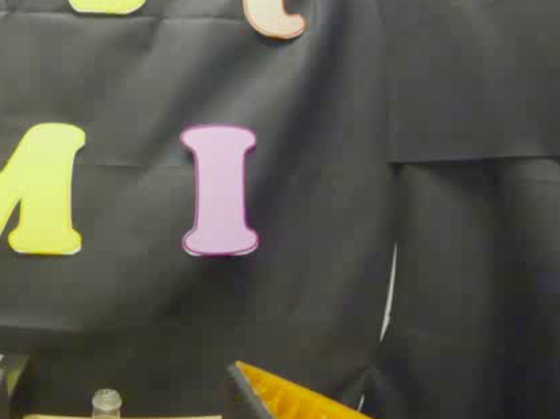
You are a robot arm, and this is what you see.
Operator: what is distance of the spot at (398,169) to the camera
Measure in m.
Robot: Roughly 1.068 m from the viewpoint.
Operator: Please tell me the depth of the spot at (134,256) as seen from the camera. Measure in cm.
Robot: Maybe 81.5 cm.
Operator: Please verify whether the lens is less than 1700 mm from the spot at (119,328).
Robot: Yes
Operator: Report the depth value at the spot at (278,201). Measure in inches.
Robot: Estimated at 37.7 in.
